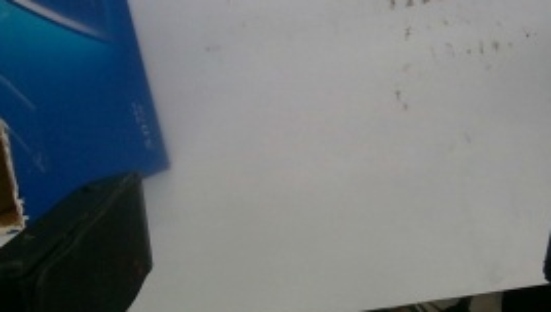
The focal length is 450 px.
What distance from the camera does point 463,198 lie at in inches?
12.86

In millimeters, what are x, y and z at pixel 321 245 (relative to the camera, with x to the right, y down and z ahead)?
(36, 70, 346)

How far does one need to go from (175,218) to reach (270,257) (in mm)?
81

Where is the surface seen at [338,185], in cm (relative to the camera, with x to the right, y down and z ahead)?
(4.8, 2.3, 33.8)

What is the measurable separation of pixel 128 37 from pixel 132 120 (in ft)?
0.208

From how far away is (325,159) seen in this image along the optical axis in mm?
336

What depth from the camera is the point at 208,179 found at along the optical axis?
0.349 m

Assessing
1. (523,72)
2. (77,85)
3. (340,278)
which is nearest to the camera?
(77,85)

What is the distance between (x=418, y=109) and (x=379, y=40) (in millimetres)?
58

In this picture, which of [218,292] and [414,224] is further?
[218,292]

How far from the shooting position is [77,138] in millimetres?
239

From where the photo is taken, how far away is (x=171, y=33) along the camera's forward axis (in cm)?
33.7

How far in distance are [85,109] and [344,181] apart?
18.4 centimetres

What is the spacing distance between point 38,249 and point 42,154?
0.156 m

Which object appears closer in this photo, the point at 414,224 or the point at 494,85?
the point at 494,85

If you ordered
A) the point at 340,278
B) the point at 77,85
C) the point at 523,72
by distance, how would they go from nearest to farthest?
the point at 77,85 < the point at 523,72 < the point at 340,278

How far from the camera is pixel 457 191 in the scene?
32.7 centimetres

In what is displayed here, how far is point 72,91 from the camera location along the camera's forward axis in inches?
9.59

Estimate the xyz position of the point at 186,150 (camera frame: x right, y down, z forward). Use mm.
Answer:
(-68, -4, 348)

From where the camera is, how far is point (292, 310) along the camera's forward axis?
0.356m

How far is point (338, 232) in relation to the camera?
0.343m

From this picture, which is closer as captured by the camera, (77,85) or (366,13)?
(77,85)

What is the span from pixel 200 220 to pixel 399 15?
0.215 metres
